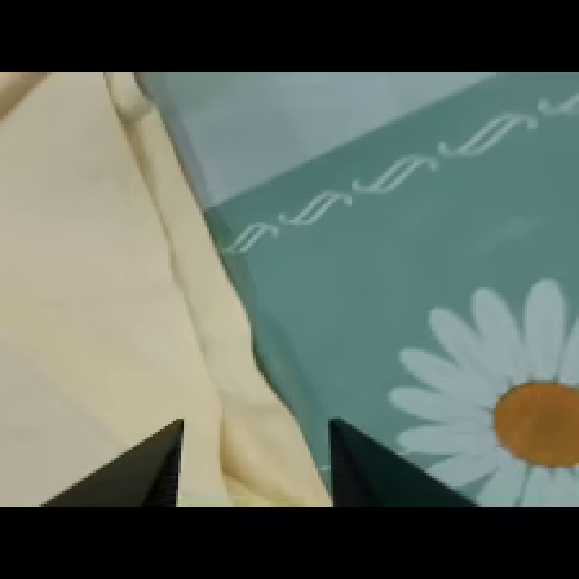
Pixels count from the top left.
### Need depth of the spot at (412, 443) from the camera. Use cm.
27.7 centimeters

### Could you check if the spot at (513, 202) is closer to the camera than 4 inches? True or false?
false

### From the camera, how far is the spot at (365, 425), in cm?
28.4 centimeters

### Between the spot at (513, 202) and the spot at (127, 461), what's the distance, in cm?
17.3 centimeters

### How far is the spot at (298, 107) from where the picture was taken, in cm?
25.2 centimeters

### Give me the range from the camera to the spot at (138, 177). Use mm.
293 millimeters

